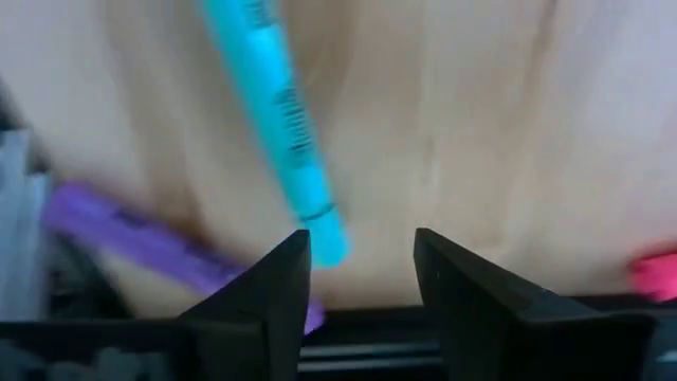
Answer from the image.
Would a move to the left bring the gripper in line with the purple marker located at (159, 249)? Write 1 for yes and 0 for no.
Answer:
1
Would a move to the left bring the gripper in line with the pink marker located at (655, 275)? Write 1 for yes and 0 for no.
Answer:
0
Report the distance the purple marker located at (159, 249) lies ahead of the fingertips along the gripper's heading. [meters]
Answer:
0.023 meters.
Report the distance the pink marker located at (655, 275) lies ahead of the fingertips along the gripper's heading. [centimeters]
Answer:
3.2 centimeters.
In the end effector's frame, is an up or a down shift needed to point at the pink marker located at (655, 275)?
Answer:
Down.
